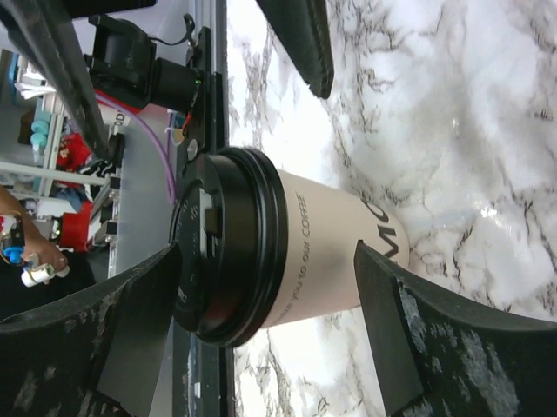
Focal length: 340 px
Looking through the camera, the surface at (167,395) is about 451 mm away.
The depth of the surface at (6,171) exceeds that of the surface at (195,157) by 1339 mm.
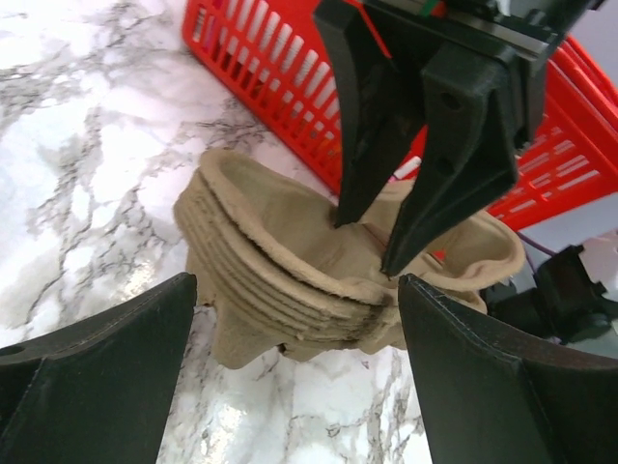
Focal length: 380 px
Looking through the camera, the surface at (137,90) is about 350 mm away.
The depth of the surface at (80,263) exceeds that of the surface at (359,245) by 37 mm.
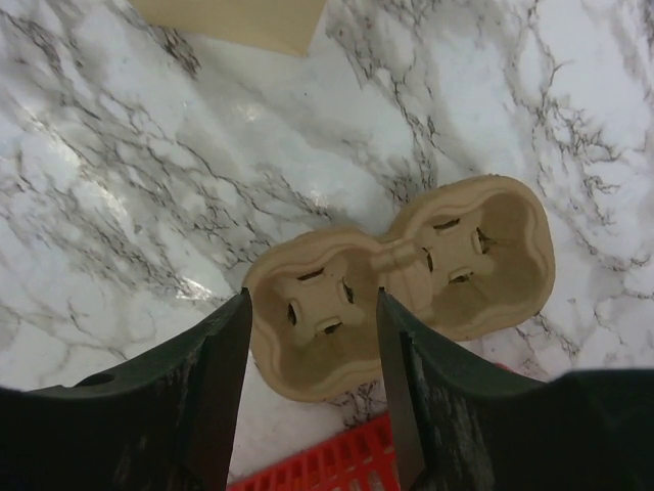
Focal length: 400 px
Looking through the camera, the surface at (374,414) is about 362 mm away.
The depth of the surface at (313,251) exceeds that of the surface at (197,346) by 157 mm.
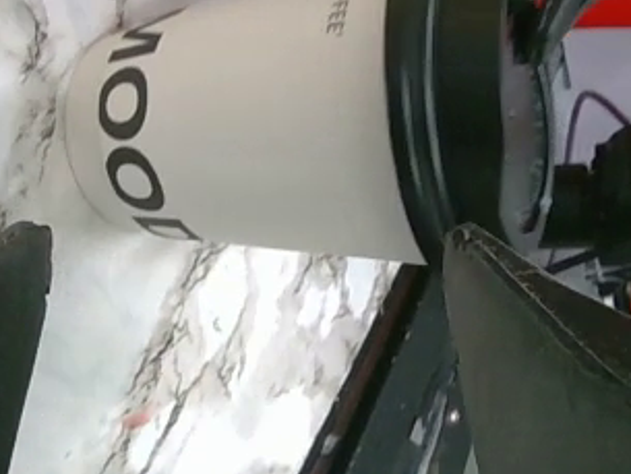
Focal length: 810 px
Looking through the camera, the surface at (619,433) is about 79 mm away.
The depth of the surface at (183,348) exceeds that of the surface at (452,278) by 121 mm.
